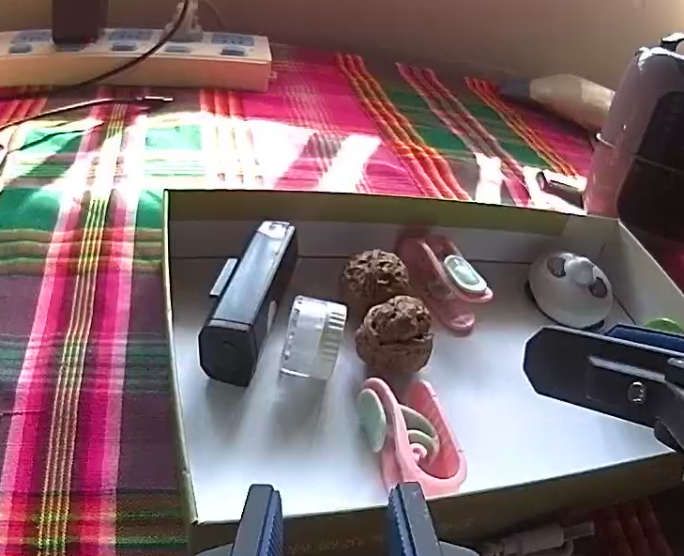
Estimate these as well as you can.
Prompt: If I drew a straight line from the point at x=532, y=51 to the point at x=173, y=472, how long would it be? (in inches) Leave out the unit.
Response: 24.3

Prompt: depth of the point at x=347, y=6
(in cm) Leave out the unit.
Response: 55.2

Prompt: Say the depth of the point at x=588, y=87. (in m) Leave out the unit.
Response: 0.521

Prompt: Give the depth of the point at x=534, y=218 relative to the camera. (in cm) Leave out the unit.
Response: 28.1

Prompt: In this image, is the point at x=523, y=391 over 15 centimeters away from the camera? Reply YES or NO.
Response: YES

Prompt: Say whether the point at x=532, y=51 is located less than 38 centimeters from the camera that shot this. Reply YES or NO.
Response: NO

